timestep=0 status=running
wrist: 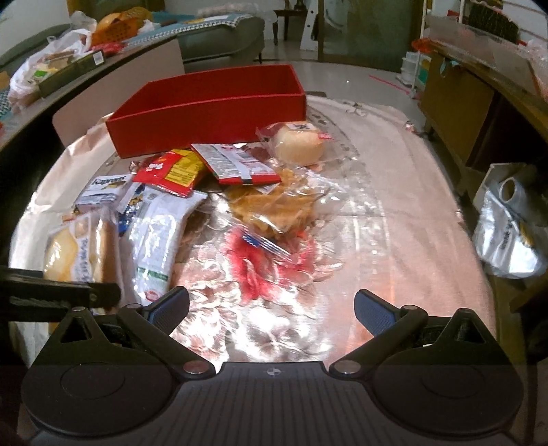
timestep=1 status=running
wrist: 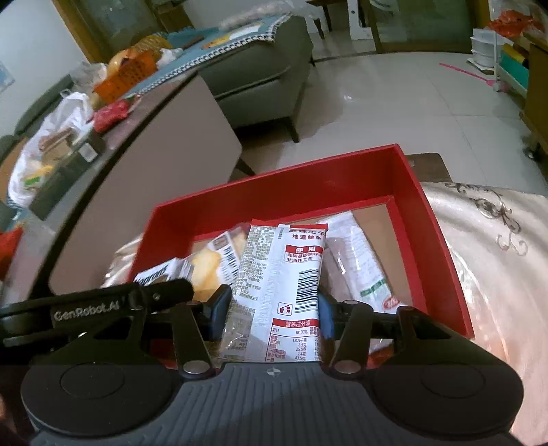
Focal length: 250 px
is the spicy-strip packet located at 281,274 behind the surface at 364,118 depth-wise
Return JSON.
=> {"result": false}
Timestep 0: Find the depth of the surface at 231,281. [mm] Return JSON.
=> {"result_mm": 213}
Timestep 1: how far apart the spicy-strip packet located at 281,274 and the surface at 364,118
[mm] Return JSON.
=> {"result_mm": 879}
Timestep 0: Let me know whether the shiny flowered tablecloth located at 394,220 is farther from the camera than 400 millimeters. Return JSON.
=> {"result": false}
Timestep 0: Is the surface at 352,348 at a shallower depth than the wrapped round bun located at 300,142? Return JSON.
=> {"result": true}
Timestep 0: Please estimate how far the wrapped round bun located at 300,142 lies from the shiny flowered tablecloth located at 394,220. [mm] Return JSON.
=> {"result_mm": 131}
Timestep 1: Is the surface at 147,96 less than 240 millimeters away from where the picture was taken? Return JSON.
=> {"result": false}
